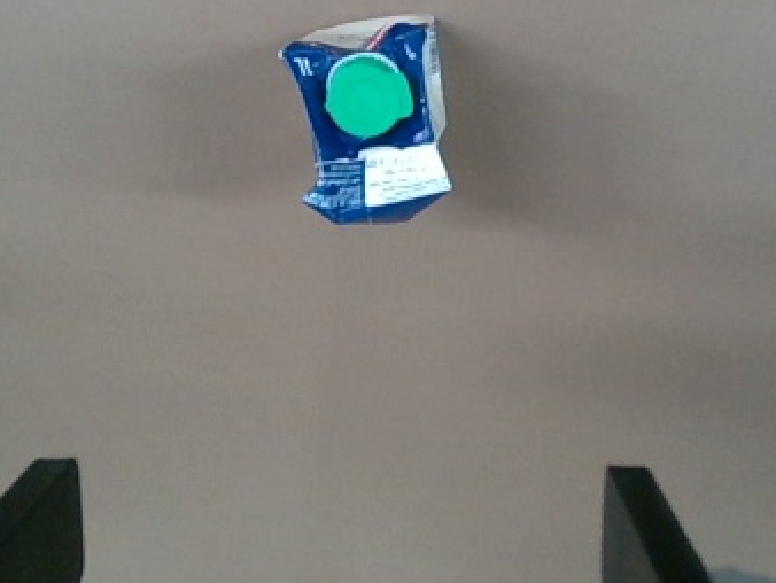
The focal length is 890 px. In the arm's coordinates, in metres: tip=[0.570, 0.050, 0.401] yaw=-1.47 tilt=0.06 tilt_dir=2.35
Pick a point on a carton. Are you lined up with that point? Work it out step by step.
Carton: pixel (370, 122)
Going straight down, the gripper lands at: (415, 162)
Gap right in the picture: about -0.011 m
Gap up in the picture: about 0.046 m
Picture right, in the arm's axes = (cos(yaw), sin(yaw)) = (cos(-1.47), sin(-1.47)) = (0.101, -0.995)
Picture up, in the arm's axes = (-sin(yaw), cos(yaw)) = (0.995, 0.101)
Move = gap right * picture right + gap up * picture up = -0.011 * (0.101, -0.995) + 0.046 * (0.995, 0.101) = (0.045, 0.016) m
New position = tip + move = (0.570, 0.050) + (0.045, 0.016) = (0.615, 0.066) m
Distance to move = sqrt(0.045^2 + 0.016^2) = 0.048 m
Lined up (within 0.02 m)? 0.048 >= 0.02, so no
